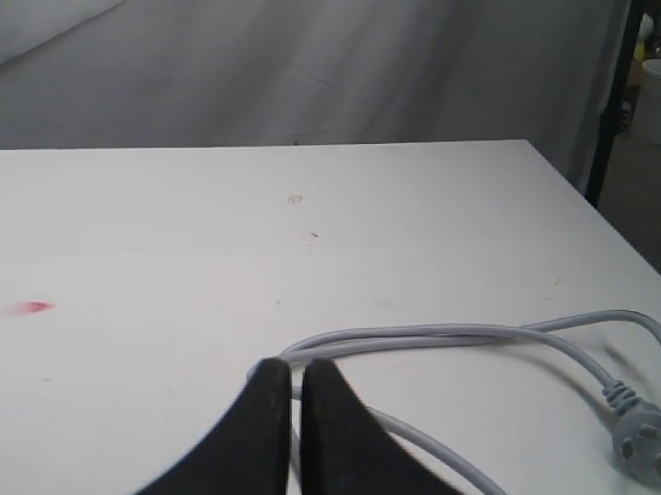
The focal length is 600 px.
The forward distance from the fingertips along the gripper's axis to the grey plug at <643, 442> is 15.5 cm.
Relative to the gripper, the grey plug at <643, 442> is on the right.
